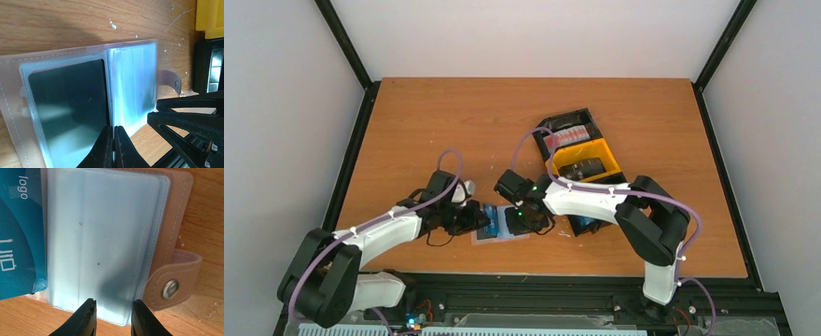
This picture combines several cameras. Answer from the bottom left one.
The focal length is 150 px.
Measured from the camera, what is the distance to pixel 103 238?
0.09m

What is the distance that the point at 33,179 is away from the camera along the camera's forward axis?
0.08 meters

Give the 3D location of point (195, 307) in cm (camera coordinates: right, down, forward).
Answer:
(5.5, 3.7, 9.8)

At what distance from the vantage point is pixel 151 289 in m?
0.10

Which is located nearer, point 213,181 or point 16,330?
point 213,181

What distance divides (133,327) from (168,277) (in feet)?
0.12

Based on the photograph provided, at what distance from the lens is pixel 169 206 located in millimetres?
81

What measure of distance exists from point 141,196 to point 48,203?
56 millimetres

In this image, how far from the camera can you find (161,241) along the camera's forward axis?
8.7 cm

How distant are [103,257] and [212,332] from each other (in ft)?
0.29

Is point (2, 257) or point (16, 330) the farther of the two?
point (16, 330)

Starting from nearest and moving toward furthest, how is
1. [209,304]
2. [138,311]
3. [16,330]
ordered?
[138,311] → [209,304] → [16,330]

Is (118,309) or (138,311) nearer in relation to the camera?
(138,311)

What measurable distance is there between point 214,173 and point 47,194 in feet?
0.30

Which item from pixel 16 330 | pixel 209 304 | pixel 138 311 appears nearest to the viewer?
pixel 138 311

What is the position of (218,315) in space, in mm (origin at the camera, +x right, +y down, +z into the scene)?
(70, 41, 96)

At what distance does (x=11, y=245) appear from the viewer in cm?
8.5

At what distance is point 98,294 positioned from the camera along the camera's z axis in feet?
0.33

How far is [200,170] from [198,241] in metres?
0.04

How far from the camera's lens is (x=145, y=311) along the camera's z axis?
73mm

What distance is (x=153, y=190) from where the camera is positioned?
77 millimetres

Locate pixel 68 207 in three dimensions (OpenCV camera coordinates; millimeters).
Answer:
(-26, -26, 90)

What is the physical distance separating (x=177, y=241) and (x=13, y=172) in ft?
0.31
